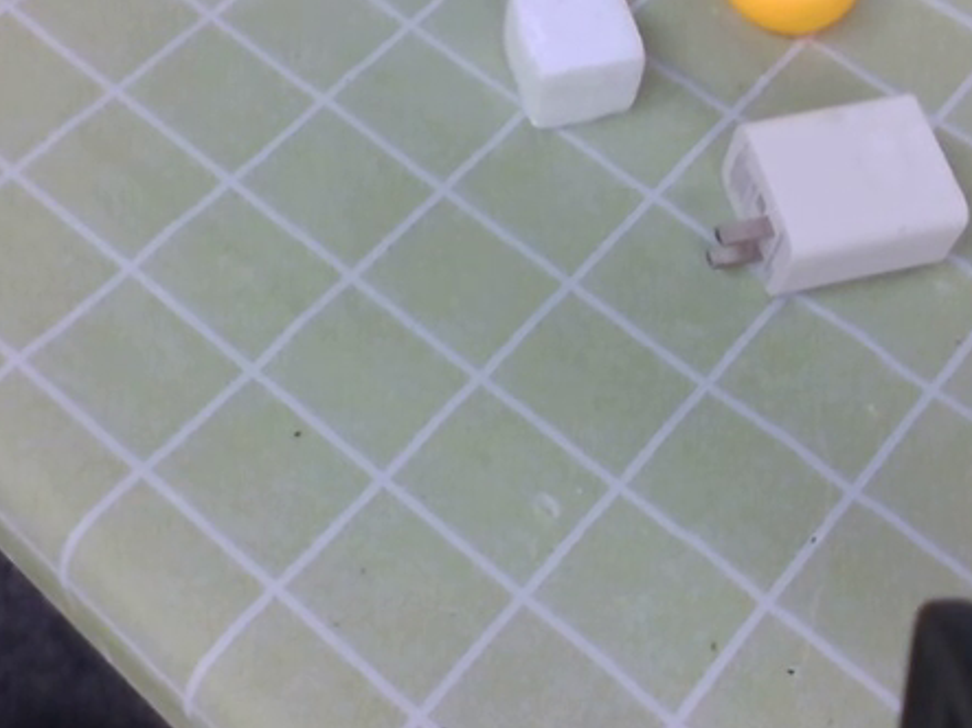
gripper opening for the white charger at 845,191: 5.9 cm
depth of the white charger at 845,191: 36.9 cm
